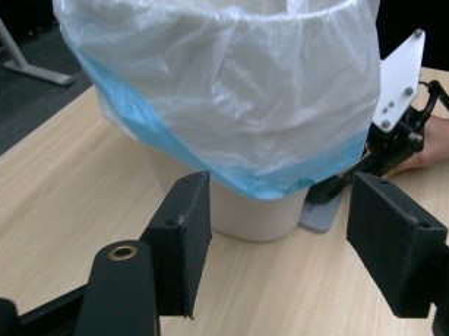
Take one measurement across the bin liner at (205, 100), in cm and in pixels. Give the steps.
Actual span ≈ 18.5 cm
Edge pixels: (100, 100), (376, 100)
Span in the image = 376 - 100 = 276 px
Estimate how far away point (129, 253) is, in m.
0.067
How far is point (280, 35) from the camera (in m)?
0.158
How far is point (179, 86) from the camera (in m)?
0.187
